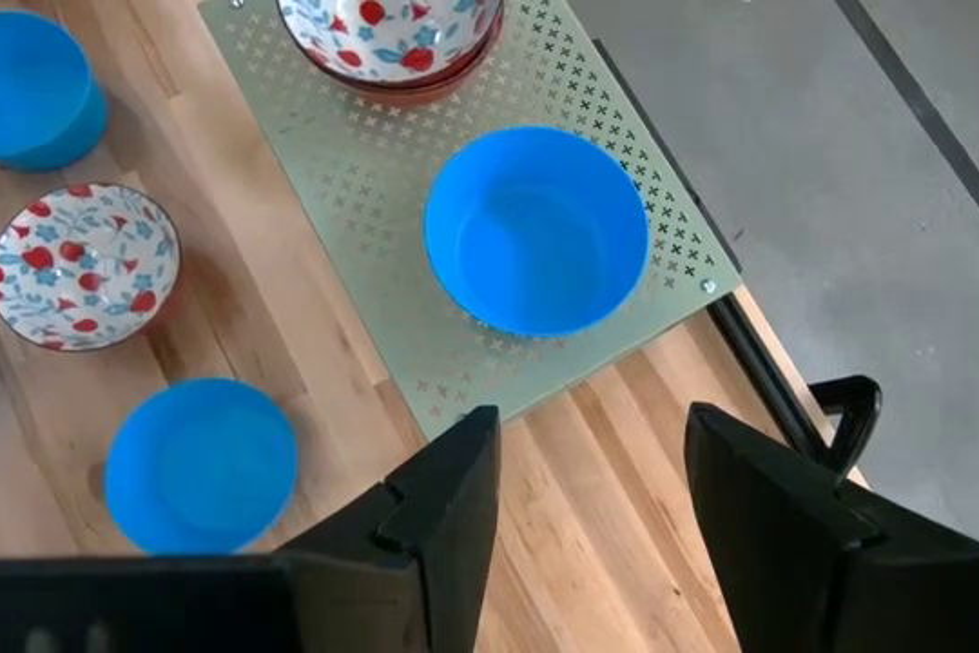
gripper advance to level with the solid blue mini bowl @ (x=203, y=463)	27 cm
Cam-frame TCP up/down to face the solid blue mini bowl @ (x=203, y=463)	Down
the solid blue mini bowl @ (x=203, y=463) left-right relation to gripper	Left
